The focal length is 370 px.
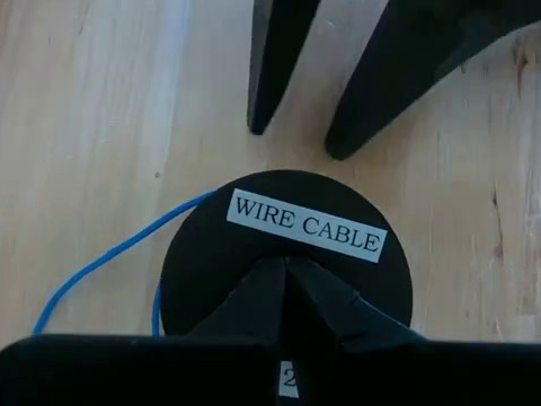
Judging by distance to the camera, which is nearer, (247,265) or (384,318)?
(384,318)

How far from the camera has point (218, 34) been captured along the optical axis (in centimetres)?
13.4

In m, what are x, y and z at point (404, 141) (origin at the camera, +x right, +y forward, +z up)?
(0.047, 0.134, 0.022)

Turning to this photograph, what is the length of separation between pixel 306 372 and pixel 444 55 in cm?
8.7

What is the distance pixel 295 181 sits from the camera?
0.310 ft

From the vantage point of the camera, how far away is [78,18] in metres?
0.13

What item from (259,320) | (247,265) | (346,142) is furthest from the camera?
(346,142)

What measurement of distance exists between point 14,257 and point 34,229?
12 mm

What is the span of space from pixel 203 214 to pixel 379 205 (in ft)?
0.22

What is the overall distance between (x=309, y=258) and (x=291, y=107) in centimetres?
6.3

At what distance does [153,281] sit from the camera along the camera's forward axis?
118mm

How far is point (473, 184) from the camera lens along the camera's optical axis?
0.13 m

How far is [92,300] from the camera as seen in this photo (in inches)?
4.57

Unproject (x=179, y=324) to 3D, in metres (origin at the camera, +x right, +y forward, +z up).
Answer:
(-0.022, 0.086, -0.029)

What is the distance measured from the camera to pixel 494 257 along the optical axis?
13.1 centimetres

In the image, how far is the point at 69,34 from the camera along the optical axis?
0.425 ft

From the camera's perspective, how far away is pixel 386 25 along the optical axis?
11.4 centimetres

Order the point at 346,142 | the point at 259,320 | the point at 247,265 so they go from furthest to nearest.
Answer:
the point at 346,142 → the point at 247,265 → the point at 259,320

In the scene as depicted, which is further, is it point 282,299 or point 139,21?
point 139,21

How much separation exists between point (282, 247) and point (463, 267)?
2.95 inches

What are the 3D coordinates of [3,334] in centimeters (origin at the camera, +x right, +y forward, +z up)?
(-8.8, 11.2, -4.4)

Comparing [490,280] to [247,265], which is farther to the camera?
[490,280]

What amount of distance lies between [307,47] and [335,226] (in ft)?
0.25
